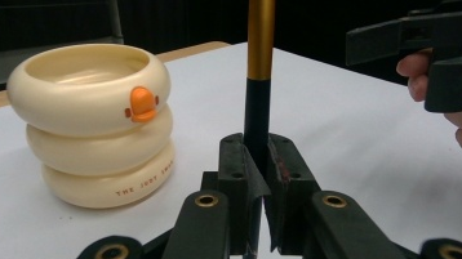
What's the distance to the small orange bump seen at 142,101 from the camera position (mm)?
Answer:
169
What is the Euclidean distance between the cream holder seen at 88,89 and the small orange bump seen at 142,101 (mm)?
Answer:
30
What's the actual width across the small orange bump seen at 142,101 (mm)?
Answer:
15
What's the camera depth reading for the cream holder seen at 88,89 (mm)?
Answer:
158
